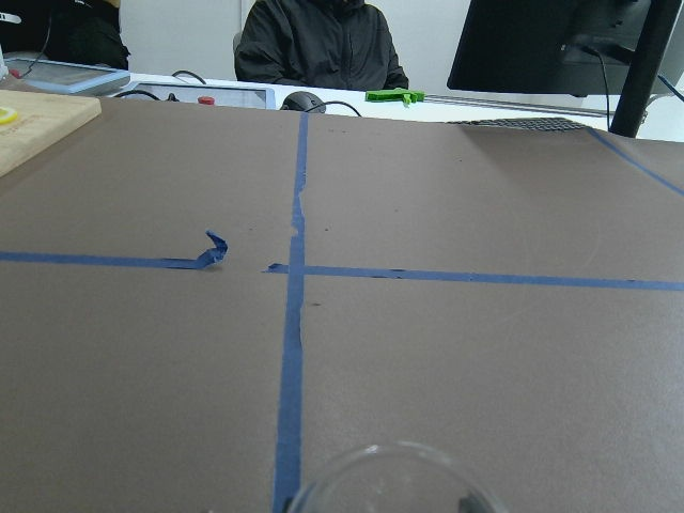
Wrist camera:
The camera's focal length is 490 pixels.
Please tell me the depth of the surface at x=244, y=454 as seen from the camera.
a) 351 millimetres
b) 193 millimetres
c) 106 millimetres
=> b
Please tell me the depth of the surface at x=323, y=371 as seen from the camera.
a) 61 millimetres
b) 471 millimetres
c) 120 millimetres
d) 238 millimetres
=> d
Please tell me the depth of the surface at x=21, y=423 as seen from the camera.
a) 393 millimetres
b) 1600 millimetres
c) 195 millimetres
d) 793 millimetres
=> c
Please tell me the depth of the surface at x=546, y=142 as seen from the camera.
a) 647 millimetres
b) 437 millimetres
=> a
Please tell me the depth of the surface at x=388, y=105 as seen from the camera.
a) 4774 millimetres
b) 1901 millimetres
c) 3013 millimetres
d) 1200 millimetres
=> d
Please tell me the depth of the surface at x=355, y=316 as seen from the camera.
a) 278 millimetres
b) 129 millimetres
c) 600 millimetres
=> a
